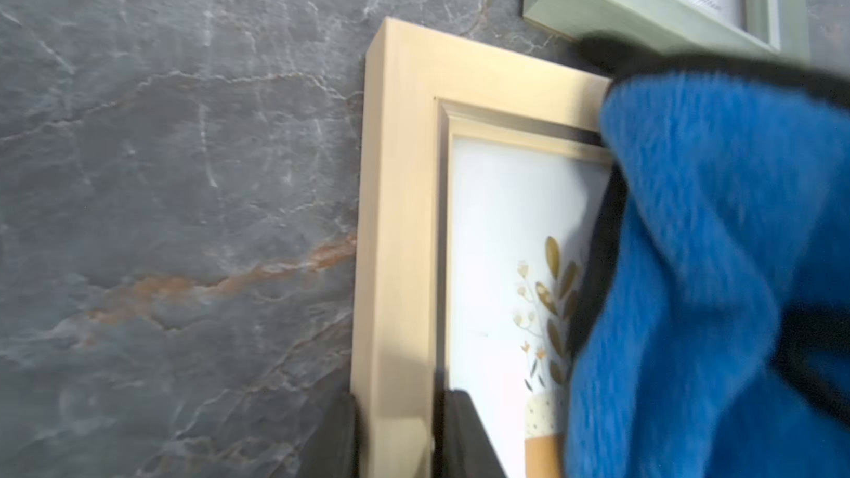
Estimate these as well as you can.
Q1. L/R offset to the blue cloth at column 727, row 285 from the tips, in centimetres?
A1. Right: 8.4 centimetres

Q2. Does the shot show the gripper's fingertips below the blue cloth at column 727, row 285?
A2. Yes

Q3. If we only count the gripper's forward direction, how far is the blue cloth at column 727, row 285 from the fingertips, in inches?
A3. 0.3 inches

